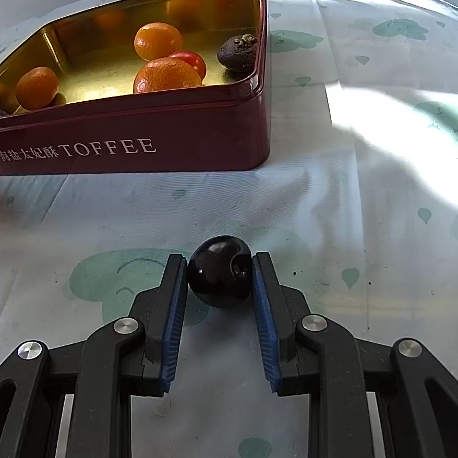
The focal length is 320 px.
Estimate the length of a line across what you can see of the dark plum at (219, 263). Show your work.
Real size ≈ 2.7 cm
Edge pixels: (219, 236), (219, 308)
Apparent size = 308 - 236 = 72 px
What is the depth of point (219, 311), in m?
0.119
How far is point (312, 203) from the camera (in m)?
0.143
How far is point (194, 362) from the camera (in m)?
0.107
